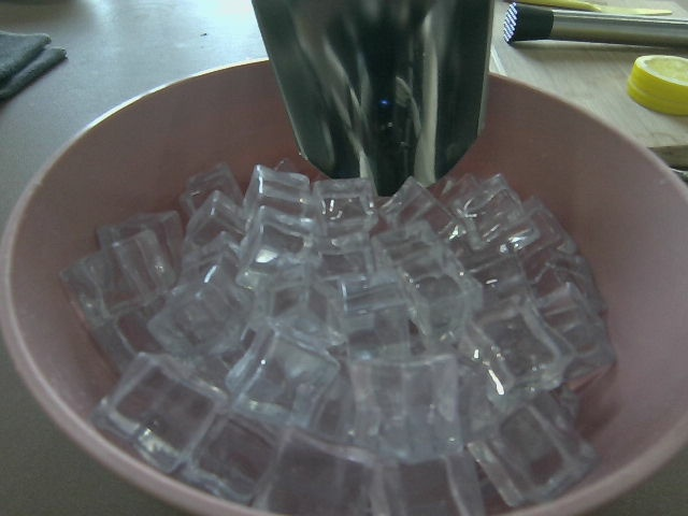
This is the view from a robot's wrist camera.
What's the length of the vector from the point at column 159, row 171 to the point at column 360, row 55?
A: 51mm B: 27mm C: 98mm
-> C: 98mm
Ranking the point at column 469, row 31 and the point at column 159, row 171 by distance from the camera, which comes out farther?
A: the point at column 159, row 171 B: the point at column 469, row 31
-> A: the point at column 159, row 171
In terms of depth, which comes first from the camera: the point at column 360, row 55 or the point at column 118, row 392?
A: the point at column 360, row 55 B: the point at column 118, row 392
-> B: the point at column 118, row 392
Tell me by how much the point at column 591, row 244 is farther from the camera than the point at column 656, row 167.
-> 26mm.
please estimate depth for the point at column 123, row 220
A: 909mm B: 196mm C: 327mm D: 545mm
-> B: 196mm
